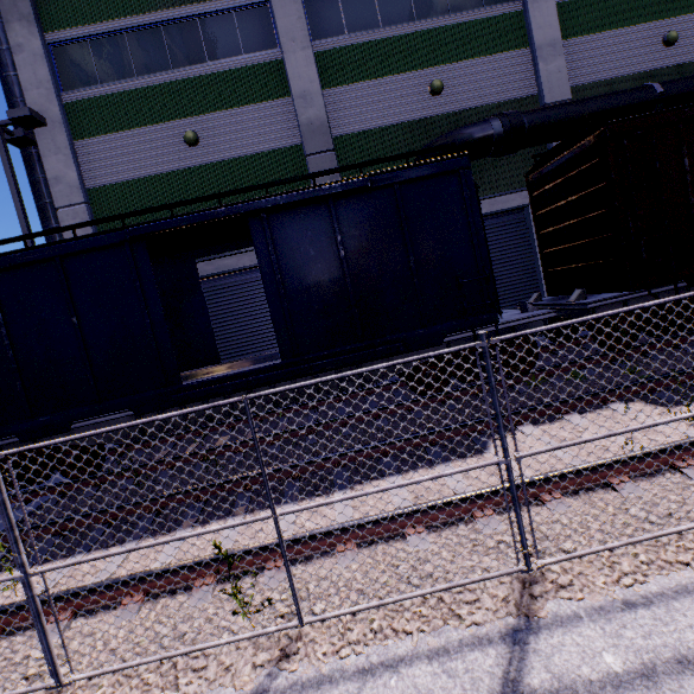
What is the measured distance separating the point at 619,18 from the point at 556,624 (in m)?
17.7

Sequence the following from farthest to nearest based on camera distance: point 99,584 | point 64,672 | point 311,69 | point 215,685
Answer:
point 311,69, point 99,584, point 64,672, point 215,685

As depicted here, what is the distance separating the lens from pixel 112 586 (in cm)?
416

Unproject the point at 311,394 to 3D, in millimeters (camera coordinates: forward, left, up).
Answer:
(7899, 737, -963)

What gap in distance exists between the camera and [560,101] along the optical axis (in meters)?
12.3

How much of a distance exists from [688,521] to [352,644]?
322 cm

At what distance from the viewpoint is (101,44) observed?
11.5 m

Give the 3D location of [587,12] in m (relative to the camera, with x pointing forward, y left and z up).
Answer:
(12.21, -7.94, 11.05)

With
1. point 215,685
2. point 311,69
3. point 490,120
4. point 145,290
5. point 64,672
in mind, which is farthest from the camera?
point 311,69

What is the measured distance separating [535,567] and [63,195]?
14909mm

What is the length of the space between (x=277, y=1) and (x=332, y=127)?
13.2ft

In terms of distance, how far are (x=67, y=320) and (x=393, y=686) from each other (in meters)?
7.89

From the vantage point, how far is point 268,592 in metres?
3.79

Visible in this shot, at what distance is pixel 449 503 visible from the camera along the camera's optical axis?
4283mm

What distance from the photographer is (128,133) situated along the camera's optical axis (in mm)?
11725

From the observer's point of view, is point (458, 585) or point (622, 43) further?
point (622, 43)

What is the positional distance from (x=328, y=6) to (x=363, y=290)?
1072 centimetres

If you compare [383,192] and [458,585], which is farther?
[383,192]

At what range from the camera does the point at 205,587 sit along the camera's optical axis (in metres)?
4.00

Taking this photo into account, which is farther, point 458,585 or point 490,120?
point 490,120

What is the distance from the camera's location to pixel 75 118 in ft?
38.0

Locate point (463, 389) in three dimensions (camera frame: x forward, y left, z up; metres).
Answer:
(8.32, -2.53, -0.91)

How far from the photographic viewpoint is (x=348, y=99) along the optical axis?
1203cm
